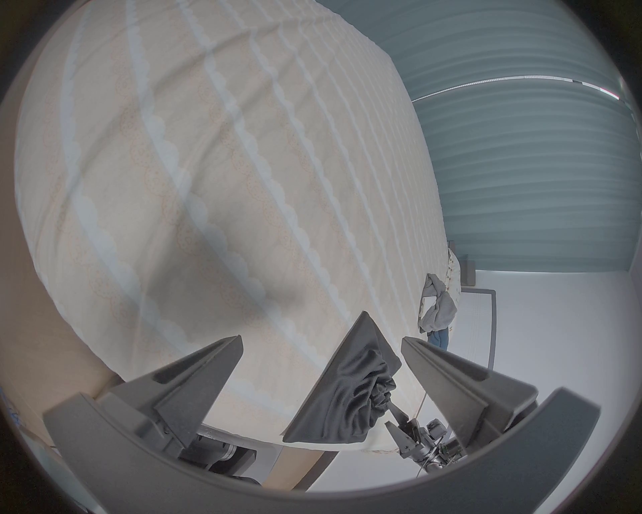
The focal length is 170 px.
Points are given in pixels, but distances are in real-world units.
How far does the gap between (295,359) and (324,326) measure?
57 mm

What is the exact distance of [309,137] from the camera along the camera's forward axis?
196 mm

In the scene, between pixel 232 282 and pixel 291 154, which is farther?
pixel 291 154

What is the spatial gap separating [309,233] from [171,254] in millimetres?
138

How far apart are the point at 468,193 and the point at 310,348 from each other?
1667 millimetres

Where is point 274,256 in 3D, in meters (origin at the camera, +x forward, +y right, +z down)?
(0.166, -0.045, -0.001)

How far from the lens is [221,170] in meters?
0.127

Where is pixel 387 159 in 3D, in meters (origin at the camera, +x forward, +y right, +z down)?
(0.367, 0.163, -0.233)

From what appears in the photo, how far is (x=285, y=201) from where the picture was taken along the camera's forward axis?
0.174 m

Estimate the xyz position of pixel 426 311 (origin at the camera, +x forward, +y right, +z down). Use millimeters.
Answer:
(555, 389, 199)

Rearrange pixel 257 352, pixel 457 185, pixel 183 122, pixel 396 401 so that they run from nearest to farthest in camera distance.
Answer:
1. pixel 183 122
2. pixel 257 352
3. pixel 396 401
4. pixel 457 185

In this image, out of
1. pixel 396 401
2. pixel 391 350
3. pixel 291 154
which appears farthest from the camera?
pixel 396 401

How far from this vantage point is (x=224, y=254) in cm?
13.3

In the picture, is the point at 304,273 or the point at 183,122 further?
the point at 304,273

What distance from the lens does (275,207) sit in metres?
0.167

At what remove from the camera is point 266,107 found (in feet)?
0.496

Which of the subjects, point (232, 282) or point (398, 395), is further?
point (398, 395)

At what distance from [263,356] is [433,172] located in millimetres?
1291

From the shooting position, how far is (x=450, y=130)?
2.928 ft

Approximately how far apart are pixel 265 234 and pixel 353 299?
170 millimetres

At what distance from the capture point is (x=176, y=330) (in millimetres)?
103

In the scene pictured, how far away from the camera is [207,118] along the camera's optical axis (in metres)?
0.111

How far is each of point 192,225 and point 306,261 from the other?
120 millimetres
